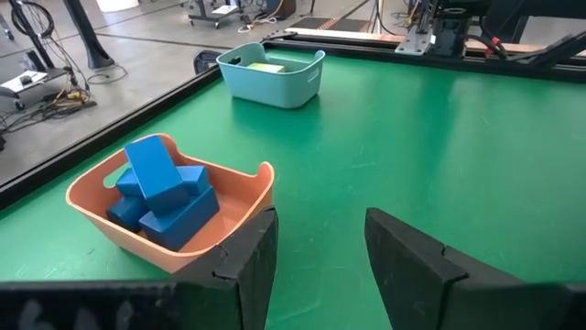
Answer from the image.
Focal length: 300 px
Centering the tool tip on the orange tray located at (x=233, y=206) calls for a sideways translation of 7 centimeters to the left.
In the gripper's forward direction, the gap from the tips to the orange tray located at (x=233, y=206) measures 16 centimeters.
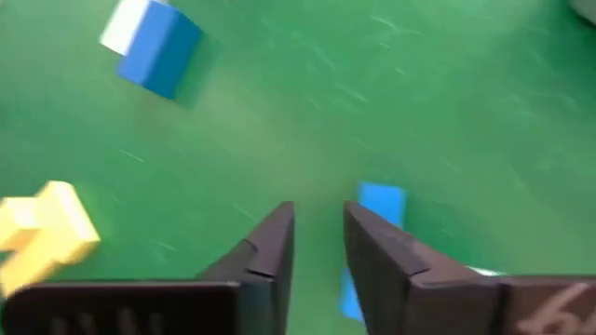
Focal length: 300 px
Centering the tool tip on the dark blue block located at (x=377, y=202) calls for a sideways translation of 4 centimeters to the right.
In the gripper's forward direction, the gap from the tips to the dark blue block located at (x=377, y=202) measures 6 centimeters.
